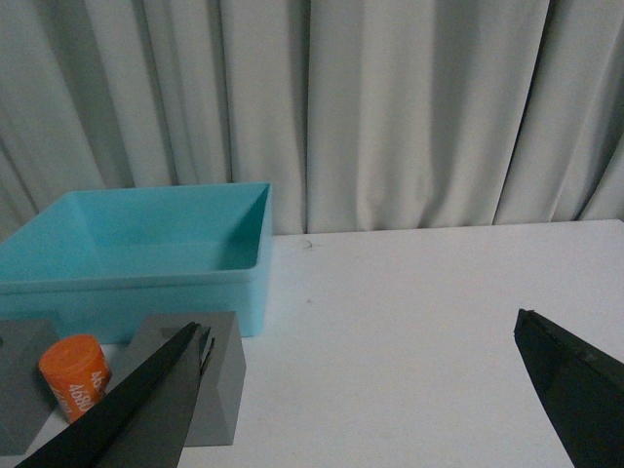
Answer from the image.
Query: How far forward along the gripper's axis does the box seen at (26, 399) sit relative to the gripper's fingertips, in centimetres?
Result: Estimated 15 centimetres.
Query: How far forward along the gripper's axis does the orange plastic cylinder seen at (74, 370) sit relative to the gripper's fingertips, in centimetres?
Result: Estimated 15 centimetres.
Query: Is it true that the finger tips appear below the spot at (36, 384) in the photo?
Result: No.
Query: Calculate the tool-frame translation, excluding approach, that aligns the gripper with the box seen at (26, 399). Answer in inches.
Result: Aligning the claw with the box seen at (26, 399) in the tool frame takes 10 inches left and 9 inches down.
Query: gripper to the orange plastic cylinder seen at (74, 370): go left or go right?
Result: Should be left.
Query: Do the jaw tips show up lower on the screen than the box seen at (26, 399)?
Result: No.
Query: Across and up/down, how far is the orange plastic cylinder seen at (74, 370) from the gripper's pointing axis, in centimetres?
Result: Aligning the claw with the orange plastic cylinder seen at (74, 370) in the end effector's frame takes 21 centimetres left and 19 centimetres down.
